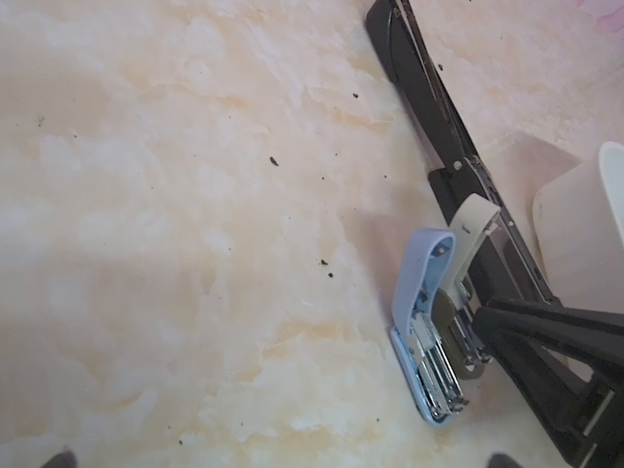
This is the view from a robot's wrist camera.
Work out how far the spot at (559, 48) is from the camera's viewpoint. I need it in cm. Tell me briefly. Answer: 56.4 centimeters.
How far away does the spot at (458, 238) sit from the point where this was shot? I need it in cm. Tell me briefly. Answer: It's 23.5 centimeters away.
Compare the depth of the spot at (240, 459) and the spot at (467, 144); which is closer to the camera? Tell me briefly. Answer: The spot at (240, 459) is closest.
Distance of the spot at (500, 317) from the lens? I need it in cm. Tell me briefly. Answer: Its depth is about 23.0 centimeters.
What is the distance between the camera and the spot at (599, 91)? I need it in cm. Tell me briefly. Answer: 59.2 centimeters, roughly.
Camera-to-spot at (613, 61) range? I need it in cm. Tell me briefly. Answer: Around 67.3 centimeters.
